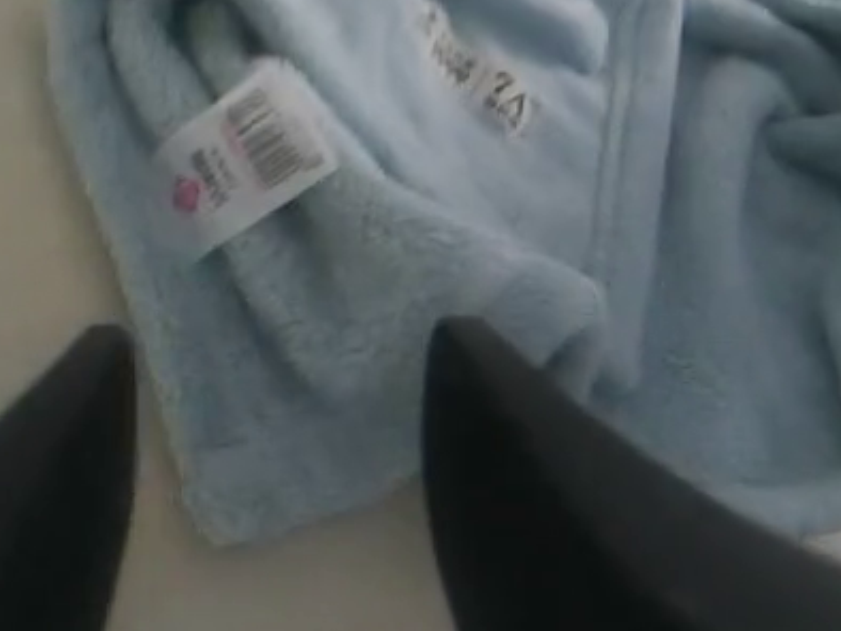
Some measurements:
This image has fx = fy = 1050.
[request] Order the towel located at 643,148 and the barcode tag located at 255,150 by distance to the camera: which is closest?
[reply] barcode tag
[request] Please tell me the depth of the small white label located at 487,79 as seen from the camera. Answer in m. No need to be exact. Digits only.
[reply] 0.34
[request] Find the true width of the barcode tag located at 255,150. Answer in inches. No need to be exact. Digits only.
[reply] 2
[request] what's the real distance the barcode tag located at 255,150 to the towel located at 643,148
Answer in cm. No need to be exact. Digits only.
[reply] 16
